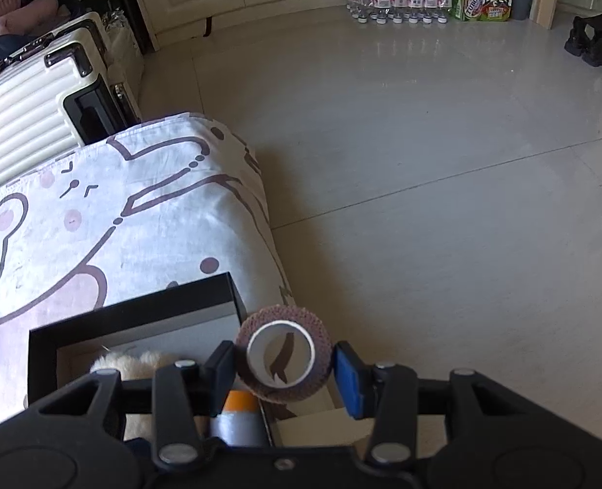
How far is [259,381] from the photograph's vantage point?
0.370ft

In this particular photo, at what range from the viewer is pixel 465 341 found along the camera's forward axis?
1.489 feet

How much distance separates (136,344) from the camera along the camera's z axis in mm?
289

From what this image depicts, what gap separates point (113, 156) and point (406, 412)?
0.535 meters

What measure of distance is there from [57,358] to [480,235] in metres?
0.612

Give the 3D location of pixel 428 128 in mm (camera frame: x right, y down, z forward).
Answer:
(276, -252, 720)

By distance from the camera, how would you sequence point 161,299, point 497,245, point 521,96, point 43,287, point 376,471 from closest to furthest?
1. point 376,471
2. point 161,299
3. point 43,287
4. point 497,245
5. point 521,96

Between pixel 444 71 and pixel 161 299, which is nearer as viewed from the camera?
pixel 161 299

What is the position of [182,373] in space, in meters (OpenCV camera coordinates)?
(-0.031, 0.034, 0.087)

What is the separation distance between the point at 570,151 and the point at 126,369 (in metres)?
0.940

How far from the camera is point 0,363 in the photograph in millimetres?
296

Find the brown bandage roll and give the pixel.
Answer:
(284, 357)

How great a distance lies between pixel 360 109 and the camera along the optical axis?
2.536ft

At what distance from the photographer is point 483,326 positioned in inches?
18.25

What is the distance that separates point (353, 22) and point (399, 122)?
2.116ft

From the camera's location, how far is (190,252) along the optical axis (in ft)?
1.199

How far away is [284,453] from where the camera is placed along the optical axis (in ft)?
0.182

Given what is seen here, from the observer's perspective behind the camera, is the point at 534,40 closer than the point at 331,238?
No
